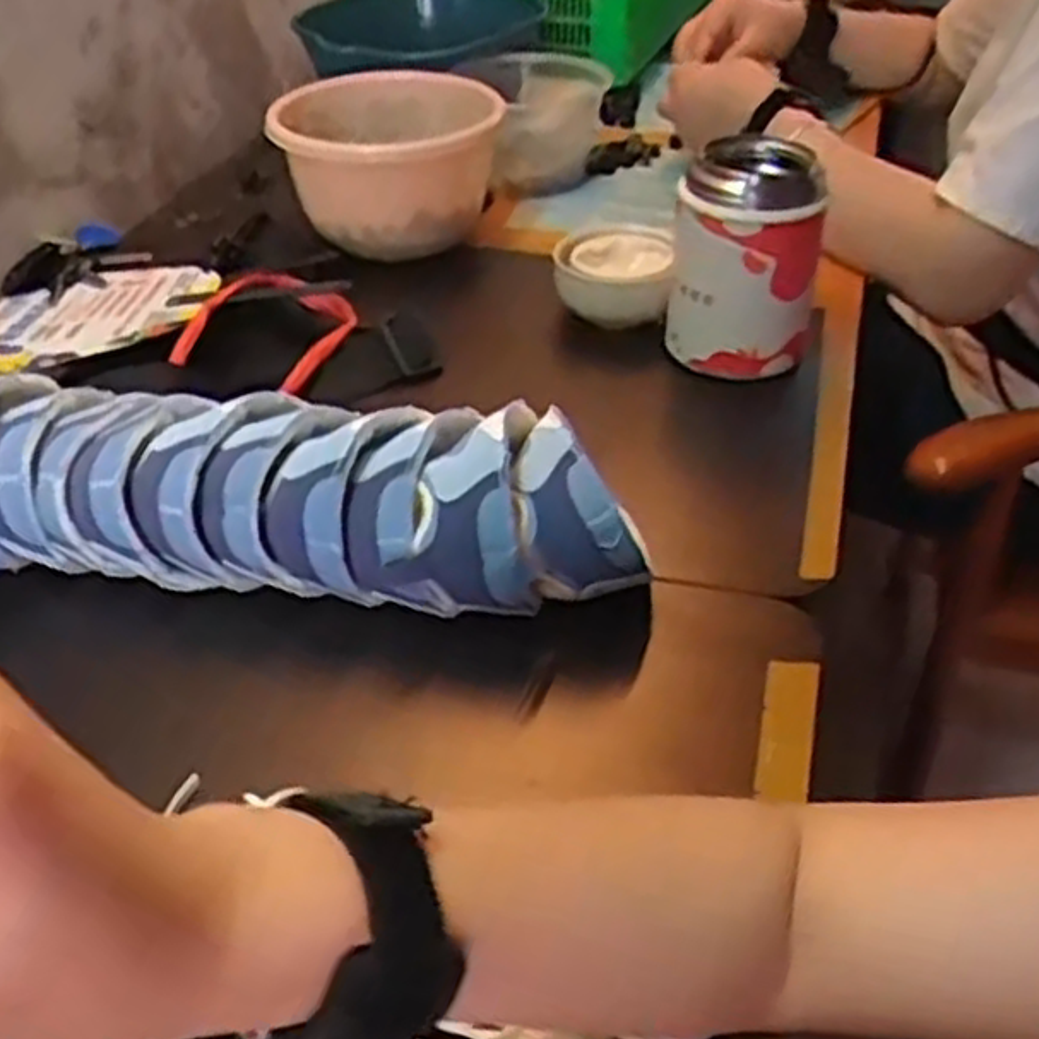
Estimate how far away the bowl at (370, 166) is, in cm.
91.2
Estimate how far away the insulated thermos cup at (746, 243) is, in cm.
74.3
